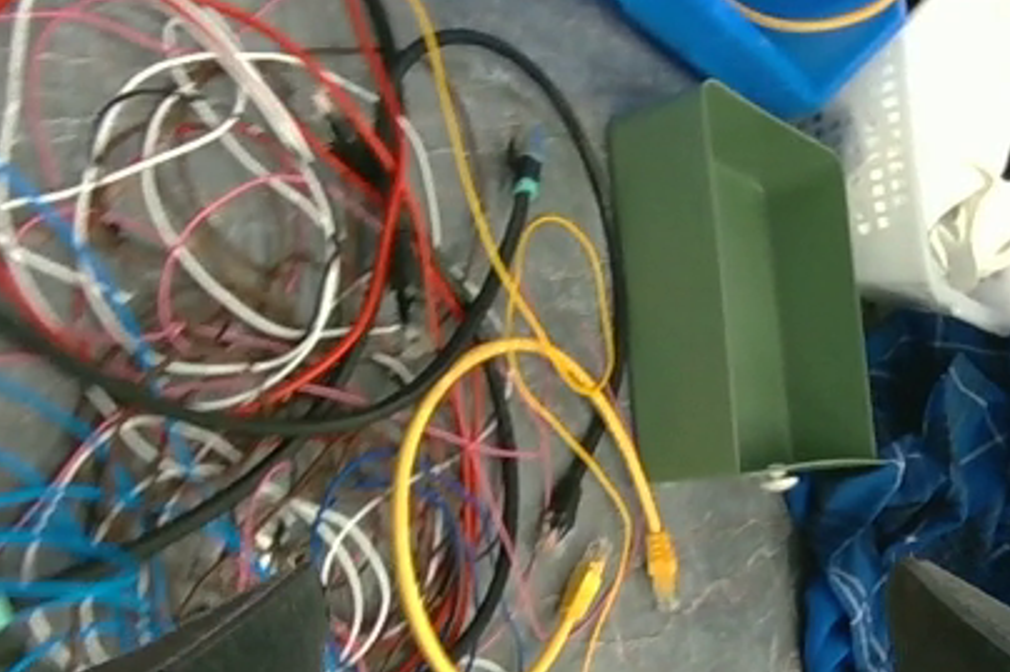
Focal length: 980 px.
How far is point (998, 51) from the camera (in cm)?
64.2
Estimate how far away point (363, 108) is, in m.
0.364
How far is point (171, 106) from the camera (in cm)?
29.8
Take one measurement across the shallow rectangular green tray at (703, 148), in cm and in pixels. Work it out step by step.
True size ≈ 22.9 cm
Opposite edges: (719, 85), (758, 472)
Size in pixels = √((758 − 719)² + (472 − 85)²) = 389 px
